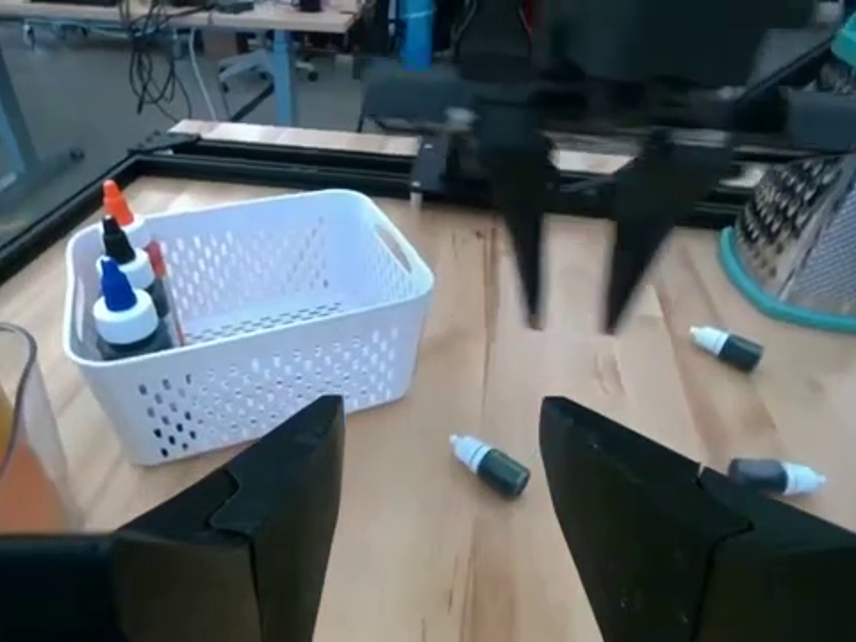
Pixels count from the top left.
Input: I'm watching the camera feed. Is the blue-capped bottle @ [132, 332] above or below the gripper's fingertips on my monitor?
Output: above
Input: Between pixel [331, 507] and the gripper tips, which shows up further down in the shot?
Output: pixel [331, 507]
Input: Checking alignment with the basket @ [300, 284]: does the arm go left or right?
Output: left
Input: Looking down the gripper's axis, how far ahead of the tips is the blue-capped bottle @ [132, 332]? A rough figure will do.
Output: 17 centimetres
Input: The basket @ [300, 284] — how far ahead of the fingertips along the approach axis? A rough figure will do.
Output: 34 centimetres
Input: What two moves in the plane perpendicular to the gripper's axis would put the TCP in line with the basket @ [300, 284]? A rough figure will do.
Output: left 8 centimetres / down 7 centimetres
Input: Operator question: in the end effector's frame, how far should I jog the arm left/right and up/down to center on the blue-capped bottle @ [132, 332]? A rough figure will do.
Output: left 14 centimetres / down 4 centimetres
